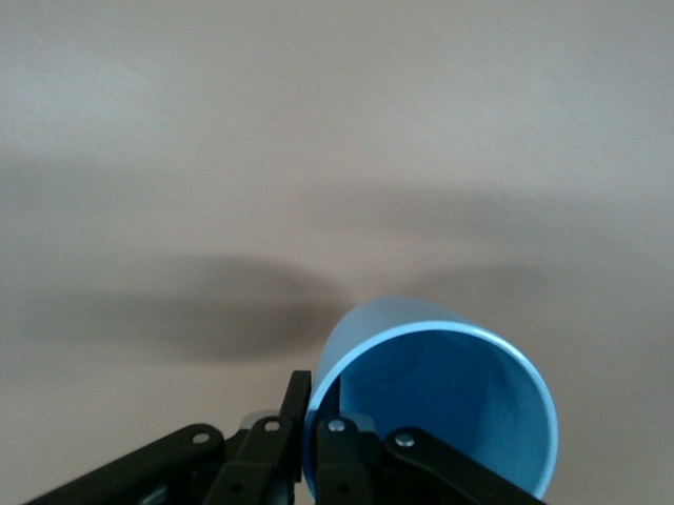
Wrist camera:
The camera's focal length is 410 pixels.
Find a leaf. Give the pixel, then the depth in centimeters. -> I can't spot any leaf.
